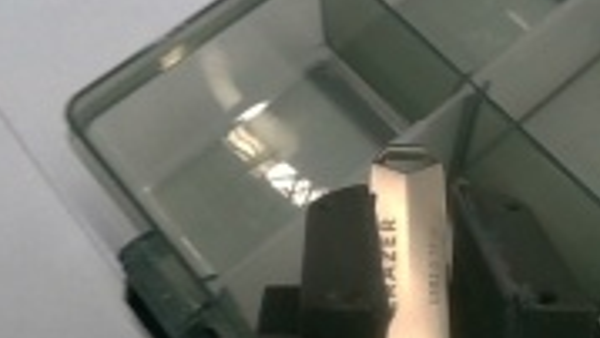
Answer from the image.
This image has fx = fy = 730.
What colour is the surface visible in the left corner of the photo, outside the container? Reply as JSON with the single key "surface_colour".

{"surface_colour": "grey"}

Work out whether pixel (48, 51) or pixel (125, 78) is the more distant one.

pixel (48, 51)

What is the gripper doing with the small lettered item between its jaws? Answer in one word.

Holding

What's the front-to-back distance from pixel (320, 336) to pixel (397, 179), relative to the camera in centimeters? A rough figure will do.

2

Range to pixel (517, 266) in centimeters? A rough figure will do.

8

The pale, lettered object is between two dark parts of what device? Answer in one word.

Gripper

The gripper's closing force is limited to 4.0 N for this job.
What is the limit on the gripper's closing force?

The closing force is limited to 4.0 N.

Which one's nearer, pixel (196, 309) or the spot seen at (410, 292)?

spot seen at (410, 292)

